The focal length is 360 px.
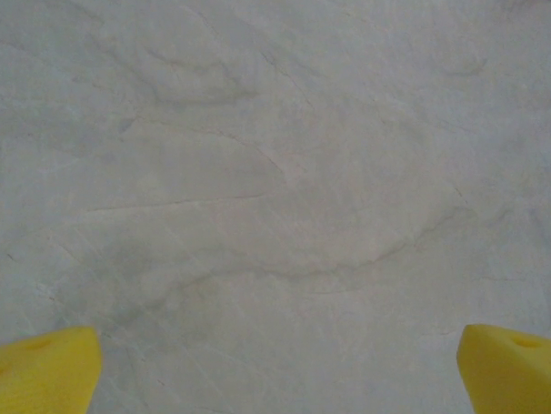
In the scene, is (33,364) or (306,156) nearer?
(33,364)

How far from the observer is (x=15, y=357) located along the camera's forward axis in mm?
74

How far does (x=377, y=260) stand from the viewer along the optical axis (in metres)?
0.257

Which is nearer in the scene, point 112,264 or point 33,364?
point 33,364

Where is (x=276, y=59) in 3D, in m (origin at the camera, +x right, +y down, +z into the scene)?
(0.001, -0.101, 0.246)

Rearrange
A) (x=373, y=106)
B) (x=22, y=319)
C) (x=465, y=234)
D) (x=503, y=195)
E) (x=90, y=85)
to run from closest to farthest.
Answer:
(x=22, y=319), (x=90, y=85), (x=373, y=106), (x=465, y=234), (x=503, y=195)

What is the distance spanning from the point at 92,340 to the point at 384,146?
0.238 m

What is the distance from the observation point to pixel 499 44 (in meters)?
0.347

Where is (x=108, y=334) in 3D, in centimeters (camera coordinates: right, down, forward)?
(-8.7, 6.6, 18.4)

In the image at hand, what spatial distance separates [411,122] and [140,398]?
0.878 ft

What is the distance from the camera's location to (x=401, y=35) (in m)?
0.296

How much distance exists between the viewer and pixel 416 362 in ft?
0.849

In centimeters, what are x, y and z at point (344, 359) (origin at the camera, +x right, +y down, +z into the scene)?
(4.6, 10.2, 23.6)

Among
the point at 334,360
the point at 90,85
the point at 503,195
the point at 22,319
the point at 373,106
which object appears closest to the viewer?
the point at 22,319

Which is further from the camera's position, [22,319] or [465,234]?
[465,234]

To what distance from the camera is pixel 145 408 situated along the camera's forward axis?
186 millimetres

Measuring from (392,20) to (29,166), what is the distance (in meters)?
0.283

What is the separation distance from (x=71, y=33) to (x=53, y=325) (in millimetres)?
156

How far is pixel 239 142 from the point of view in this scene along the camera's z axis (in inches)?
8.93

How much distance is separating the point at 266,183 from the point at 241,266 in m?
0.055

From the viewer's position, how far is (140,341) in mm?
189

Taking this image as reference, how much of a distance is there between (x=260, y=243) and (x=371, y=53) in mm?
176

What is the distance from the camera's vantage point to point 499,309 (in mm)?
300
